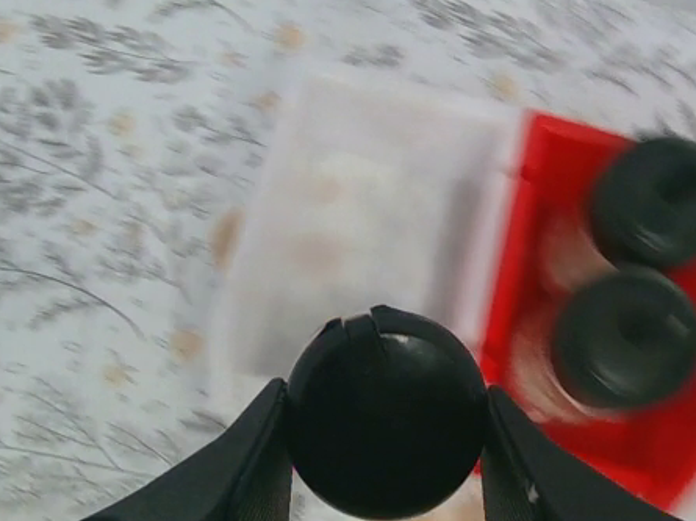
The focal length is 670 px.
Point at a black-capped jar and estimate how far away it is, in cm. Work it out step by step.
Position in the image: (649, 218)
Edges: (620, 155), (643, 264)
Size in the image = sqrt((643 - 620)**2 + (264 - 155)**2) = 111 px
Actual size ~ 4.9 cm
Depth = focal length * actual size / size in the image = 670 * 4.9 / 111 = 29.6 cm
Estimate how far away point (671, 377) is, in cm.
27.9
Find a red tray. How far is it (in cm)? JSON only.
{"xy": [649, 451], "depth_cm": 35.0}
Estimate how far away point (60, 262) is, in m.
0.383
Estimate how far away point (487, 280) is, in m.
0.317
